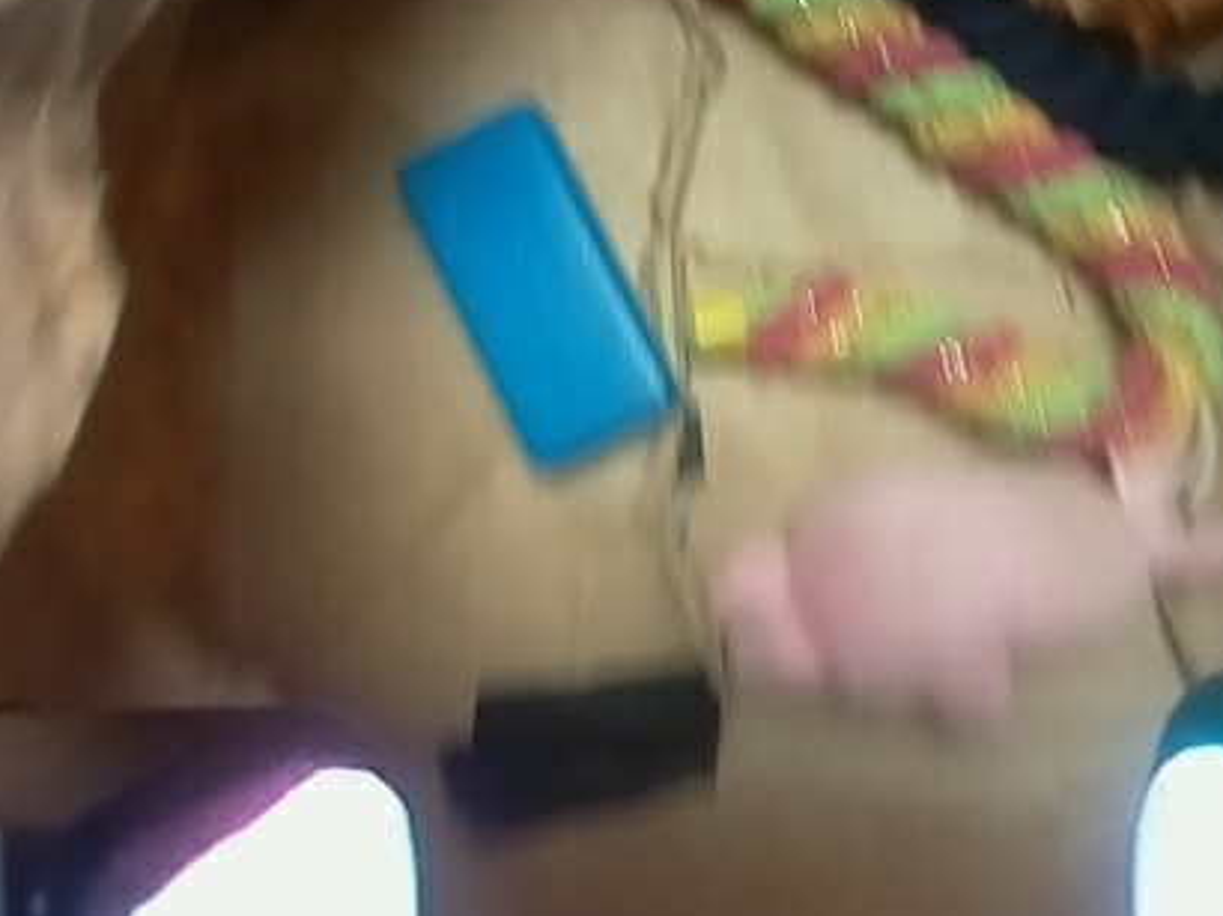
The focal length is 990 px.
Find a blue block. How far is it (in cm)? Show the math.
Pixel: (535, 275)
Opposite edges: (465, 134), (615, 446)
Size in pixels = √((615 - 465)² + (446 - 134)²) = 346 px
Real size ≈ 6.5 cm
Distance = focal length × real size / size in pixels = 990 × 6.5 / 346 = 18.6 cm
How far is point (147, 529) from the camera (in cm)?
18.1
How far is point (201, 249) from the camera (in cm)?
19.2
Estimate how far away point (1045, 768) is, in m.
0.196
